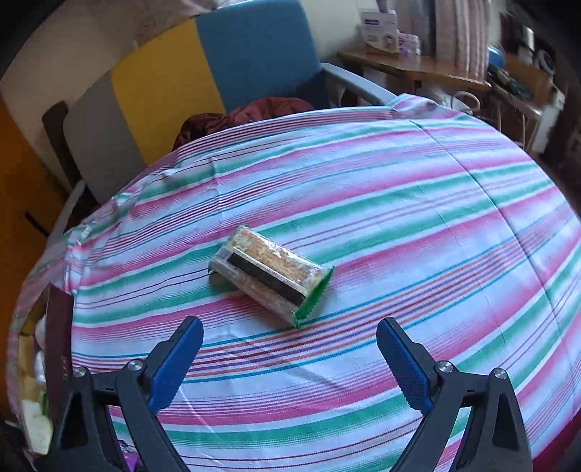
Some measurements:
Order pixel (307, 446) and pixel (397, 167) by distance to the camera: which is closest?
pixel (307, 446)
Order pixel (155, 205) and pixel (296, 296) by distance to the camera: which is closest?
pixel (296, 296)
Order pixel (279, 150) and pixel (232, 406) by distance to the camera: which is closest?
pixel (232, 406)
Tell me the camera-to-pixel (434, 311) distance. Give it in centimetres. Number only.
14.6
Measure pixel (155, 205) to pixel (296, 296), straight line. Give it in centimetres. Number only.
25.9
